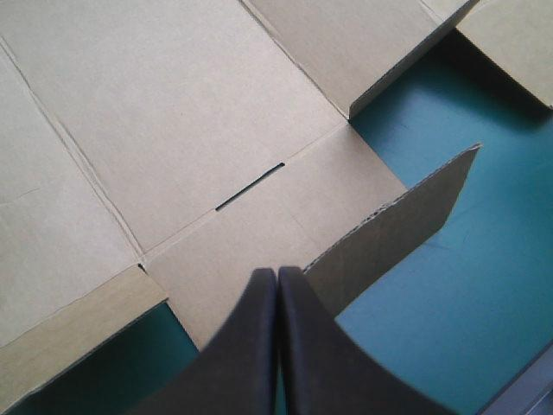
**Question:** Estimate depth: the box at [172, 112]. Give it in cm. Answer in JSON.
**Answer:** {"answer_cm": 32.2}

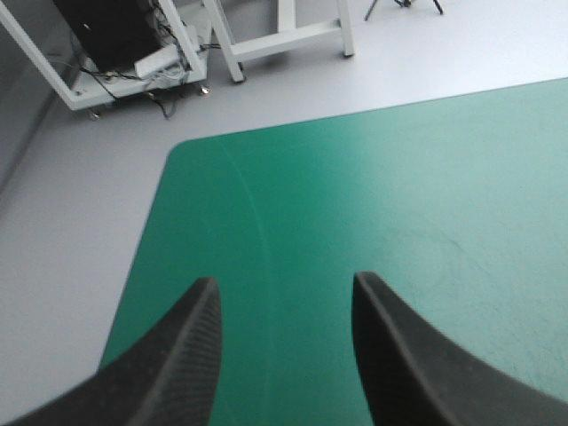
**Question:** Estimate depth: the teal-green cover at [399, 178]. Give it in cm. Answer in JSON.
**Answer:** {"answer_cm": 56.2}

